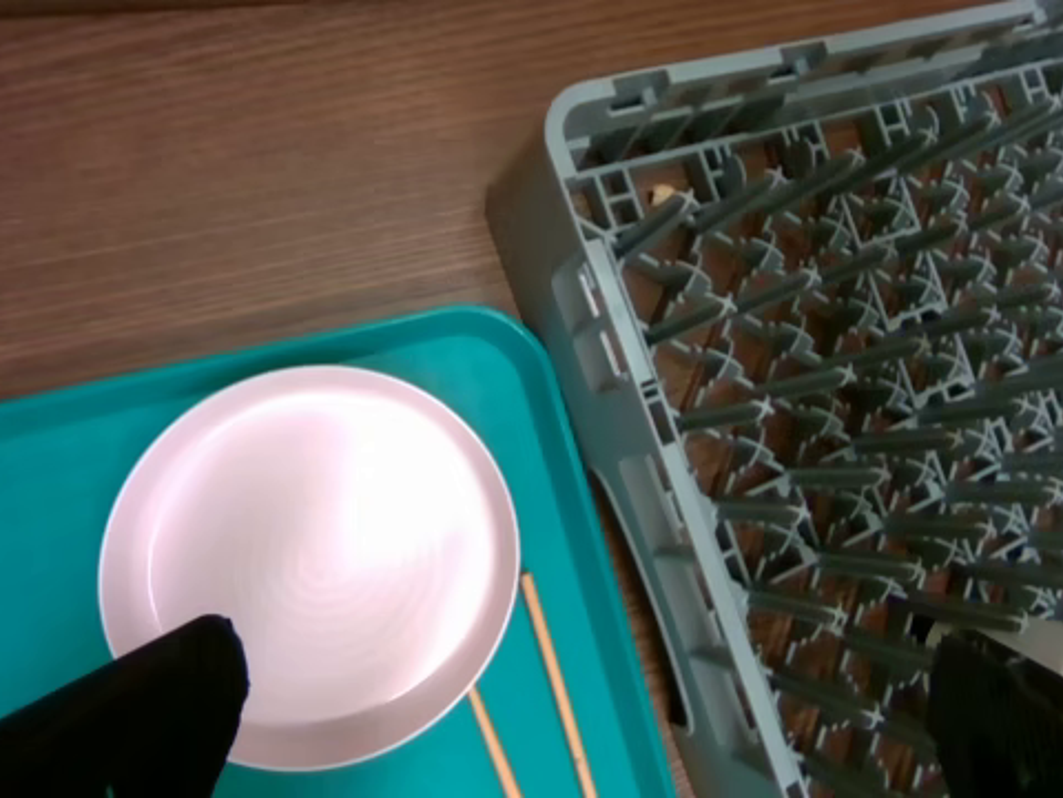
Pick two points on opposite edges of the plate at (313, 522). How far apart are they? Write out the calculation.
Real size ≈ 18.5 cm
Opposite edges: (169, 429), (462, 695)
Size in pixels = √((462 - 169)² + (695 - 429)²) = 396 px
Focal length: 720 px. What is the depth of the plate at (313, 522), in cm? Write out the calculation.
Distance from the camera = focal length · real size / size in pixels = 720 · 18.5 / 396 = 33.6 cm
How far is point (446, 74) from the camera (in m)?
0.41
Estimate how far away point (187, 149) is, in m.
0.36
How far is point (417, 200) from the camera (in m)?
0.40
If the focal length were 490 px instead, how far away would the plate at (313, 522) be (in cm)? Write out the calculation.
Distance from the camera = focal length · real size / size in pixels = 490 · 18.5 / 396 = 22.9 cm
